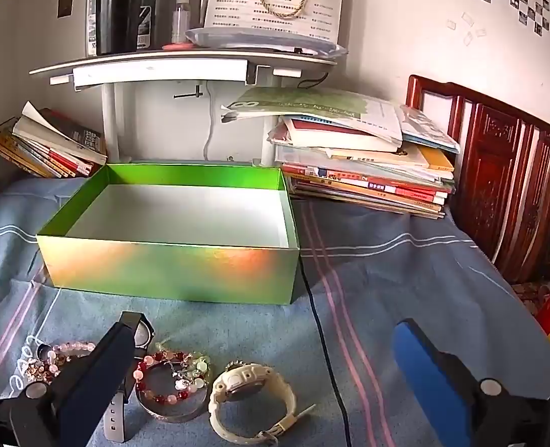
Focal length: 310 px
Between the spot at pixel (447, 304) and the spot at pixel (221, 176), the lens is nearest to the spot at pixel (447, 304).
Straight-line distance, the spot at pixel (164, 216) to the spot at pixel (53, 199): 24 cm.
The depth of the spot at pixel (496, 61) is 60 cm.
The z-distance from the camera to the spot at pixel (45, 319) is 25 cm.
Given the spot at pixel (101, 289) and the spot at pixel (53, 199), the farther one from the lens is the spot at pixel (53, 199).
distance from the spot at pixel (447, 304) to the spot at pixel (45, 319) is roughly 46 cm
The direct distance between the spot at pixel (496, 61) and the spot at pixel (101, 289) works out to 100 cm.
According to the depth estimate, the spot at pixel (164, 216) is 44 cm from the camera.
